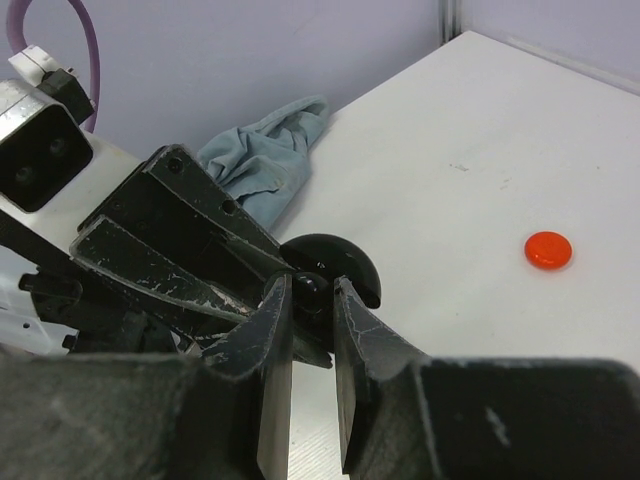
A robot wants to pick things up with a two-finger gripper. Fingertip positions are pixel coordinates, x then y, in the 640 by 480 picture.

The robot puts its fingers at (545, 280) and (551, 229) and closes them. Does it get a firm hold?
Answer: Yes

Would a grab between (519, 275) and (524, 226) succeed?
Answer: No

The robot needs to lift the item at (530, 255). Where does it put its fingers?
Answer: [[515, 244], [579, 263]]

